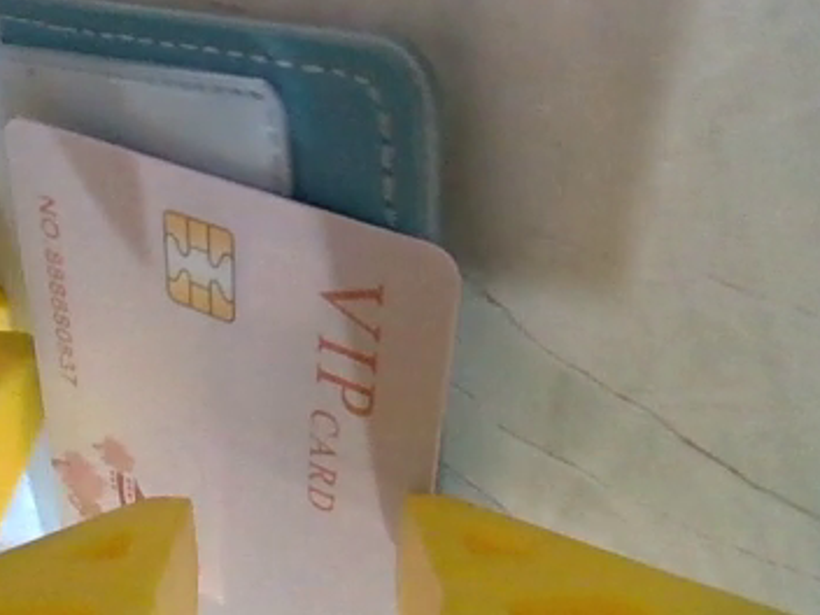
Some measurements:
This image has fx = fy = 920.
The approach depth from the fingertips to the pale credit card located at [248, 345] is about 1.3 centimeters.
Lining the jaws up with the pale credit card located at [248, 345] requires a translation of 0.5 centimeters to the left and 1.5 centimeters up.
